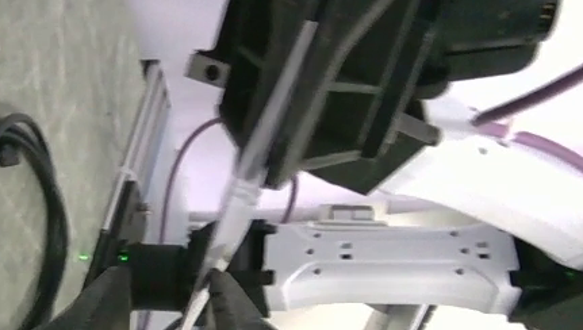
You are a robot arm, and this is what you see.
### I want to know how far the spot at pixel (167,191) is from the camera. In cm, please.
~74.0cm

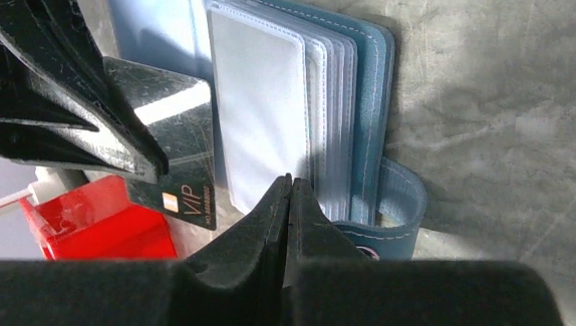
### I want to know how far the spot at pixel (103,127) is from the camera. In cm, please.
~20.3cm

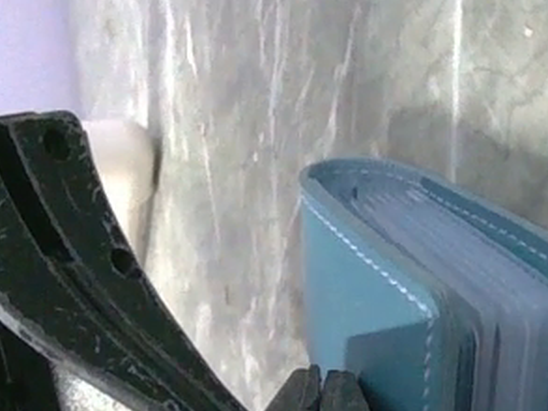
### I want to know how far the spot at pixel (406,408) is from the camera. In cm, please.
~12.0cm

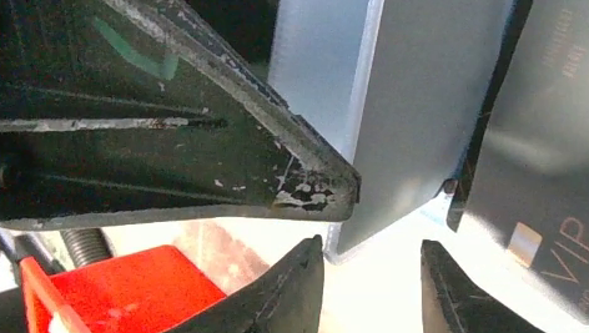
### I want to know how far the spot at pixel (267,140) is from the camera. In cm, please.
~11.8cm

